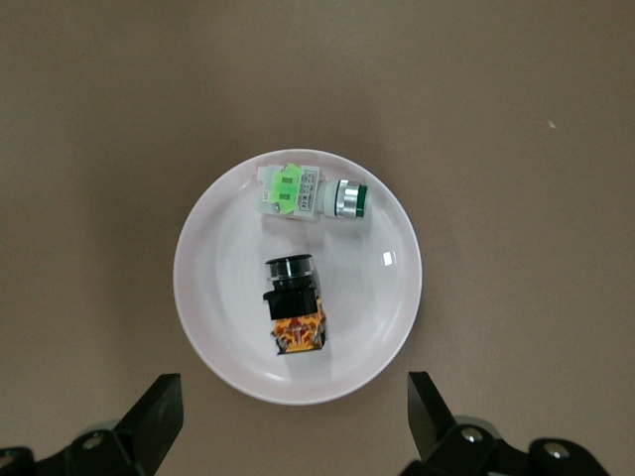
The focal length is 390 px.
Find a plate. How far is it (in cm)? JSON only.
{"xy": [213, 297], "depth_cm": 30.1}
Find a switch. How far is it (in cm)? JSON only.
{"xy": [294, 308], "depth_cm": 26.5}
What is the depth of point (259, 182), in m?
0.299
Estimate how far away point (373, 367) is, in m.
0.272
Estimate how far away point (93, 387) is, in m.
0.316
